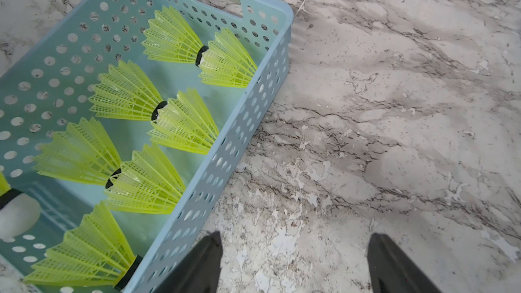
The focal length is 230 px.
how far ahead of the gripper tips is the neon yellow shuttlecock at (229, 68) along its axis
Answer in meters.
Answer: 0.180 meters
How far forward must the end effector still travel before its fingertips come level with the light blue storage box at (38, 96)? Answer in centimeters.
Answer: 13.8 centimeters
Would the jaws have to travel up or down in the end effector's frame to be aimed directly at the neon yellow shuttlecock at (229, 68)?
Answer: up
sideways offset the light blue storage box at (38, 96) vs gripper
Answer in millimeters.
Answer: left 238 millimeters
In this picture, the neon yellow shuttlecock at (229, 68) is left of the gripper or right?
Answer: left
